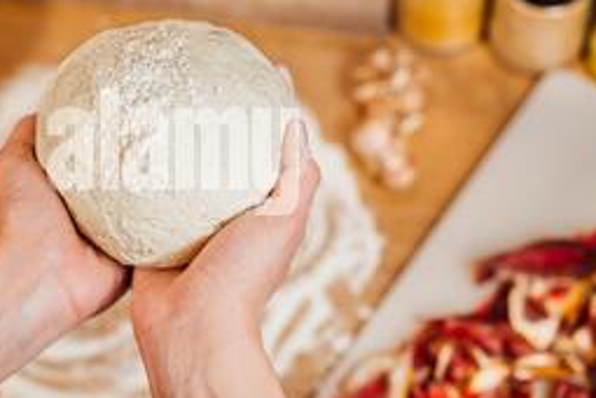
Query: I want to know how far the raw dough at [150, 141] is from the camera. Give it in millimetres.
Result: 1262 millimetres
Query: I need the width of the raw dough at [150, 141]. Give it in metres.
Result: 0.146 metres
